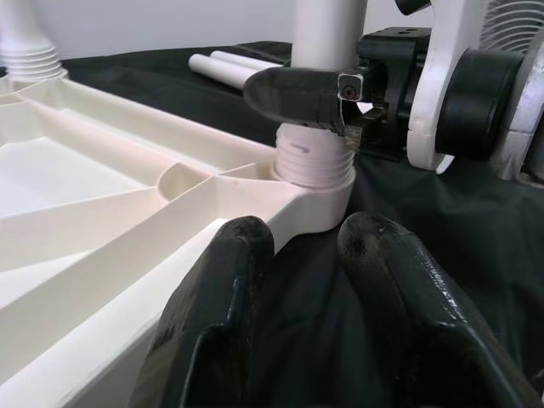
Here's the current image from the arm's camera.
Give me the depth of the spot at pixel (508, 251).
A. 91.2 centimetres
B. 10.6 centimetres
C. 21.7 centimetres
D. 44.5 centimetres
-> C
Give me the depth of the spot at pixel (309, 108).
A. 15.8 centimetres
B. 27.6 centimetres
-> A
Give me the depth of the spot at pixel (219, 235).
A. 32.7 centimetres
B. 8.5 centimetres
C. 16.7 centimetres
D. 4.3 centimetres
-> B
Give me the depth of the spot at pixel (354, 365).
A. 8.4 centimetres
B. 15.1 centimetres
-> B
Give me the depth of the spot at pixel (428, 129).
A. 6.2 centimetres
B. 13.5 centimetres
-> B
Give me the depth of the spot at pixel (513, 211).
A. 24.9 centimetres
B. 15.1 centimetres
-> A
